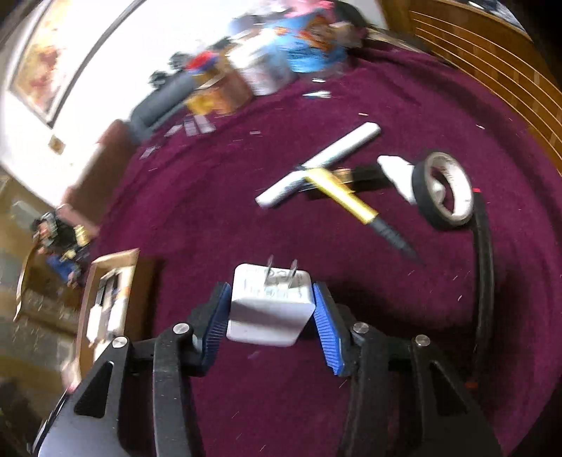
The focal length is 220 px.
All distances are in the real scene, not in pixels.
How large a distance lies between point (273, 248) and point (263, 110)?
0.250m

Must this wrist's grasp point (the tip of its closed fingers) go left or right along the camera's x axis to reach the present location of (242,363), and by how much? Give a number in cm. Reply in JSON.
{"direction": "left", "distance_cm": 2.3}

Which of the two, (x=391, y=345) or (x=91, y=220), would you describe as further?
(x=91, y=220)

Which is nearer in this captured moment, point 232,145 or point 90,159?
point 232,145

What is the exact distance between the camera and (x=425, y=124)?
16.7cm

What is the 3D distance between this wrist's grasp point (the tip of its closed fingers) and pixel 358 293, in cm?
6.3

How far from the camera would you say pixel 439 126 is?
157 mm

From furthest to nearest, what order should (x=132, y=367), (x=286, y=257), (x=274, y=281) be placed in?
1. (x=286, y=257)
2. (x=274, y=281)
3. (x=132, y=367)

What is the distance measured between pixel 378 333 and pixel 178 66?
163.5cm

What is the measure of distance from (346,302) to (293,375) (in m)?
0.067

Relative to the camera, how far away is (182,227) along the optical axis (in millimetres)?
277

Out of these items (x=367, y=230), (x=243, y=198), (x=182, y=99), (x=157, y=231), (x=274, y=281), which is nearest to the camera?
(x=274, y=281)

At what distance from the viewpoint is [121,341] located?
0.199ft

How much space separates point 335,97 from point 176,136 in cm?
40.4

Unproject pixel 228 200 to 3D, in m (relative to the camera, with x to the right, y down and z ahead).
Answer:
(-0.049, -0.036, 0.254)

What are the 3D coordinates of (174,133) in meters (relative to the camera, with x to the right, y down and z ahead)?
(-0.259, -0.266, 0.507)

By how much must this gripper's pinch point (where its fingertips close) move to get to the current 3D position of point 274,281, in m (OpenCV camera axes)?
(0.002, -0.010, -0.017)

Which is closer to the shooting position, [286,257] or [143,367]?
[143,367]

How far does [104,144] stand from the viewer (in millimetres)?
1177

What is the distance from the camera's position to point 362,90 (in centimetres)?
23.4

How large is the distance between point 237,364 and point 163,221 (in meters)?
0.244

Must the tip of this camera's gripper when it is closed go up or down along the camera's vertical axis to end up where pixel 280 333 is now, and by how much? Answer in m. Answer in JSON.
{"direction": "down", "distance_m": 0.023}

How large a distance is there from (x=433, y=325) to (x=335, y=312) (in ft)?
0.280

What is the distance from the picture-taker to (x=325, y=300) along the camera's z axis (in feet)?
0.314

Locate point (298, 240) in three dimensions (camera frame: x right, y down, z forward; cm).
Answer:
(2.5, 0.9, 18.4)

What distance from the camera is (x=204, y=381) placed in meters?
0.159

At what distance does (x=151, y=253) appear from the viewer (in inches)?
11.39
